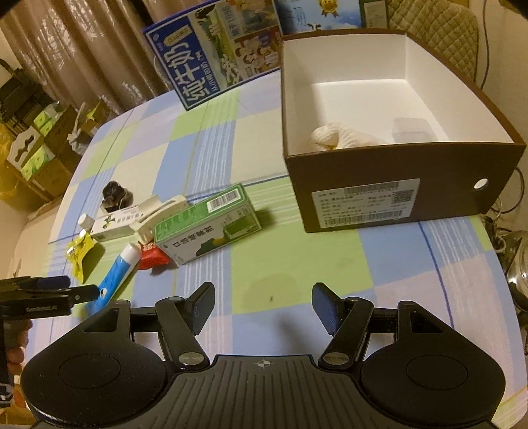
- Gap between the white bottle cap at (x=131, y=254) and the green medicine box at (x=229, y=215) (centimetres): 6.2
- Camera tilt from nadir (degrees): 37
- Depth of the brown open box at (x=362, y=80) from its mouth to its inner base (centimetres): 11.5
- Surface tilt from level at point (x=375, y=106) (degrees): 1
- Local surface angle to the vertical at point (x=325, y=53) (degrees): 1
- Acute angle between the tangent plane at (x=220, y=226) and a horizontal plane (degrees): 88
